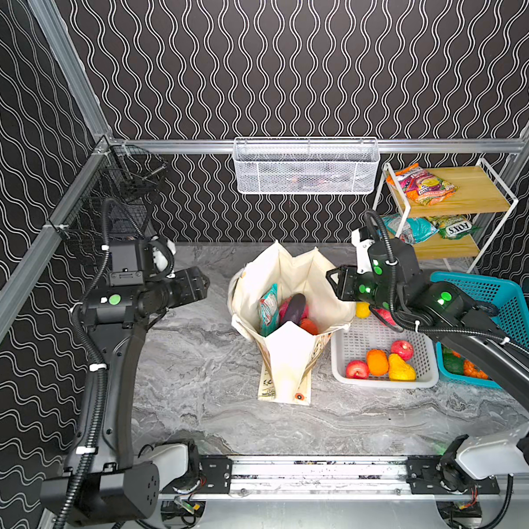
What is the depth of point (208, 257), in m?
1.20
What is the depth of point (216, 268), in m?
1.16
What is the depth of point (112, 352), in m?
0.43
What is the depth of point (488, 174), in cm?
92.5
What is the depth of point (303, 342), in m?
0.68
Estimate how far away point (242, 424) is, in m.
0.83
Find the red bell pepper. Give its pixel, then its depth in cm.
(305, 324), 89.3 cm
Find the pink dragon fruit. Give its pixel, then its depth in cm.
(284, 305), 96.6 cm
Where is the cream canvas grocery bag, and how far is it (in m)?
(285, 356), 0.705 m
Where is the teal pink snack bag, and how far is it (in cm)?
(269, 305), 87.6 cm
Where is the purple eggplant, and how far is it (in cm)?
(297, 303), 93.2 cm
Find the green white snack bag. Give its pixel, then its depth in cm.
(449, 226), 101.3 cm
